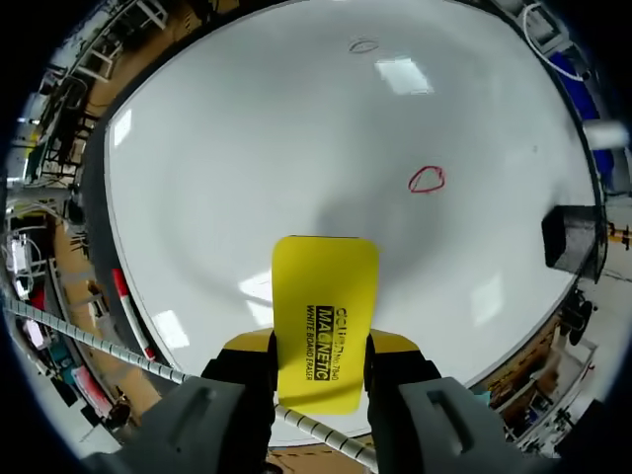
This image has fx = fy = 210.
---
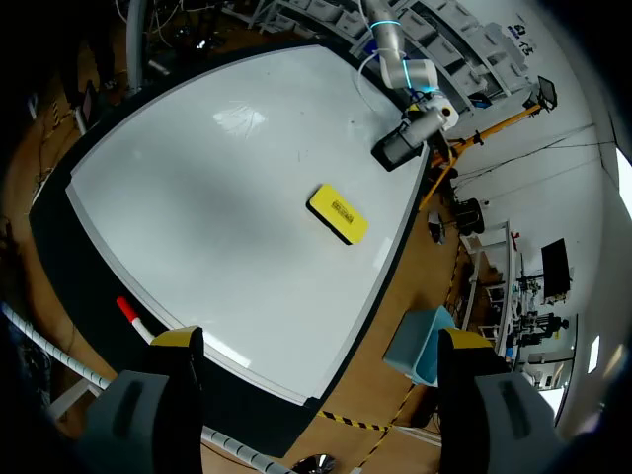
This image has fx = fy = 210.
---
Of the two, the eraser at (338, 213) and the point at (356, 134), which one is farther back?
point at (356, 134)

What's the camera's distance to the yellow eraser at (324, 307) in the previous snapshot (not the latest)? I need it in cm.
9

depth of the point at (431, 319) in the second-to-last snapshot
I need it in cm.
17

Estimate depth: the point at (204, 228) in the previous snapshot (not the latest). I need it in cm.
17

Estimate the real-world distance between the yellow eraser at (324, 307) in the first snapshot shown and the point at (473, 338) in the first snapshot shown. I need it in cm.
20

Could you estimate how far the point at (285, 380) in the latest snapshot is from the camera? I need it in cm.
26

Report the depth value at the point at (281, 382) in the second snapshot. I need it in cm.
26

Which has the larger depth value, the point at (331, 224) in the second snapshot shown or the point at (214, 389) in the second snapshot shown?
point at (331, 224) in the second snapshot shown

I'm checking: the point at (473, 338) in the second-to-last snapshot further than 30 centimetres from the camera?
No.

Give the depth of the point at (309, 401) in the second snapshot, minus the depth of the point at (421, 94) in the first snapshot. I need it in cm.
12

